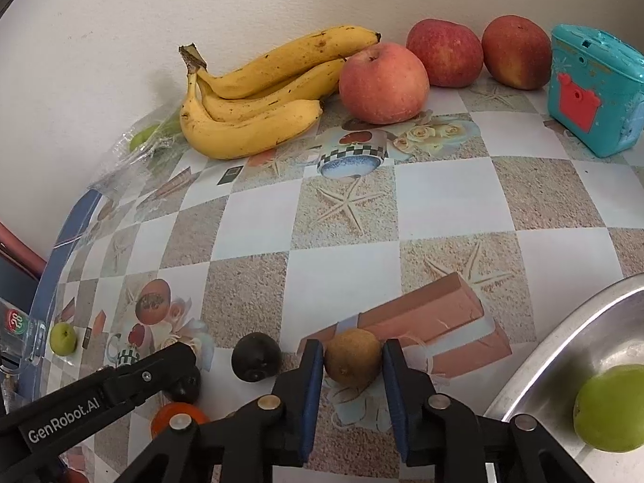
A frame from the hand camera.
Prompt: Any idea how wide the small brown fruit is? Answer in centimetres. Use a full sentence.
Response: Edge to edge, the small brown fruit spans 2.6 centimeters.

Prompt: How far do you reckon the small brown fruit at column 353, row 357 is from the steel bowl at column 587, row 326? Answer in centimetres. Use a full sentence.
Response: A string stretched from the small brown fruit to the steel bowl would measure 9.8 centimeters.

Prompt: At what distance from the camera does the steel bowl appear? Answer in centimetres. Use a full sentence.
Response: In camera coordinates, the steel bowl has a depth of 8.3 centimeters.

